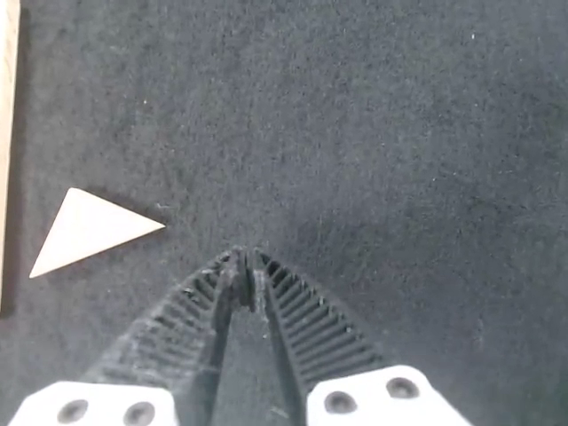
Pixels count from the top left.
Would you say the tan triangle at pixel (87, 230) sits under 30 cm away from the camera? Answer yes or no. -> Yes
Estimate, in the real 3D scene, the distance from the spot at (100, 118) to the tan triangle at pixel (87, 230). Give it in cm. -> 4 cm
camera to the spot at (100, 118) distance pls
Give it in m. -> 0.16 m
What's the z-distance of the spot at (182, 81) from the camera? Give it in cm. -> 16 cm
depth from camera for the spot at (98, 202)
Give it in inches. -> 6 in
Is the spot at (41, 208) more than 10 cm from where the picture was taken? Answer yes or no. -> Yes
